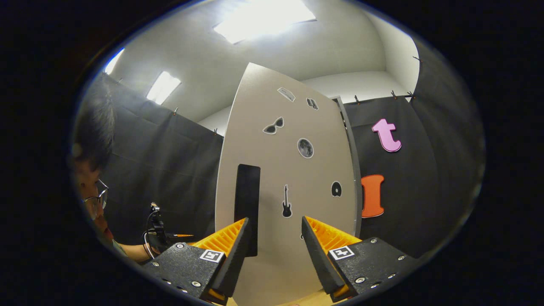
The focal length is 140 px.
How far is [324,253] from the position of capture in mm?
61

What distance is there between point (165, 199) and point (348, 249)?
0.836 meters

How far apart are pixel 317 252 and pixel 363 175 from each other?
67.9 centimetres

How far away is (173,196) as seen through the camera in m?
0.607

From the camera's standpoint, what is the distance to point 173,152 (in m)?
0.715

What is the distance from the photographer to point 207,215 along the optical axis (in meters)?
0.775

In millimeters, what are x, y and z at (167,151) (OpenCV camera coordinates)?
(-667, -32, 674)

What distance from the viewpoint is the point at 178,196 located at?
2.102 ft

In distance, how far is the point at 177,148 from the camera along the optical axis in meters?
0.754

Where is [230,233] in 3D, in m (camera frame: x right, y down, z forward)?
(-0.036, 0.074, 0.094)

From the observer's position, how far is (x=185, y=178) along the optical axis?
74.4cm

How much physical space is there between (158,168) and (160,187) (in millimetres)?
127

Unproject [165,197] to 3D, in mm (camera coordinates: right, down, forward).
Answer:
(-601, 260, 552)

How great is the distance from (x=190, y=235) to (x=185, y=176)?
43.3 centimetres

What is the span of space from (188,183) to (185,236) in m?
0.394

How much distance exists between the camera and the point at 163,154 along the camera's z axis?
0.638 meters

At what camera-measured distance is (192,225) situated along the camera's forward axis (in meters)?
0.632
